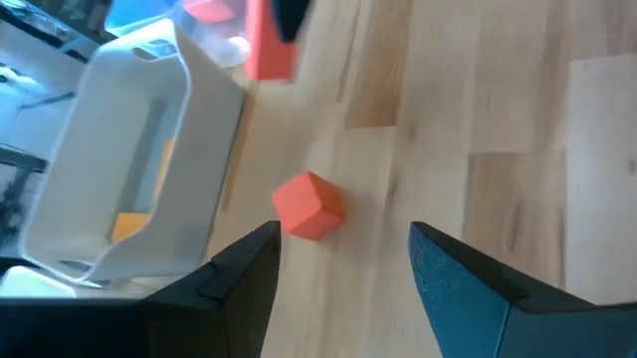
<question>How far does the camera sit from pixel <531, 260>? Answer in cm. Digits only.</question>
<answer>15.0</answer>
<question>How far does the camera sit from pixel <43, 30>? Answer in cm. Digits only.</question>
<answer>309.3</answer>
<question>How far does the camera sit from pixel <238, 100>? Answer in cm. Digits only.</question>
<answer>28.8</answer>
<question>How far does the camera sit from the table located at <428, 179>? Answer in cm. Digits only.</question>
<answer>18.7</answer>
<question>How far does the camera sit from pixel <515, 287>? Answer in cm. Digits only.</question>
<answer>6.4</answer>
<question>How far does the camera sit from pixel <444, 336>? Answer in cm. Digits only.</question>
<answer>8.3</answer>
